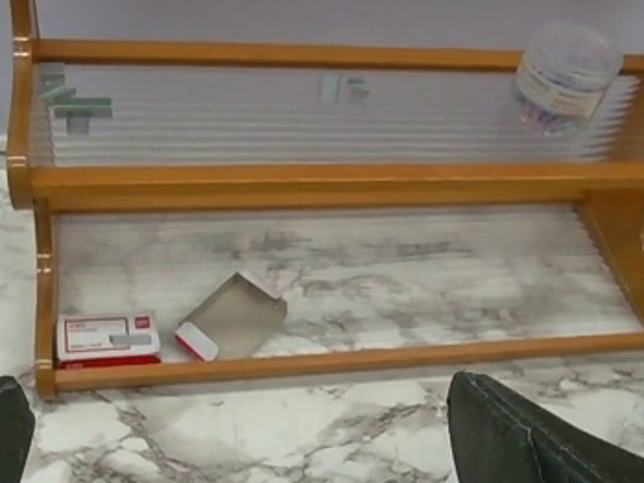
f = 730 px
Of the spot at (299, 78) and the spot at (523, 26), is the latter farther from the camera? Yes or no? yes
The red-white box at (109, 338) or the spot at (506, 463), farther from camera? the red-white box at (109, 338)
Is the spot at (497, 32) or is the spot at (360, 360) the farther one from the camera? the spot at (497, 32)
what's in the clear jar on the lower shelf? The jar is on the upper shelf, not the lower.
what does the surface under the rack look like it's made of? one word Marble
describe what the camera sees A two-tier wooden rack with clear ribbed shelves on a marble-patterned surface, holding a clear jar and a few small grey-green pieces on top and a closed red and white box and an open empty box below, with dark gripper fingers at the bottom edges.
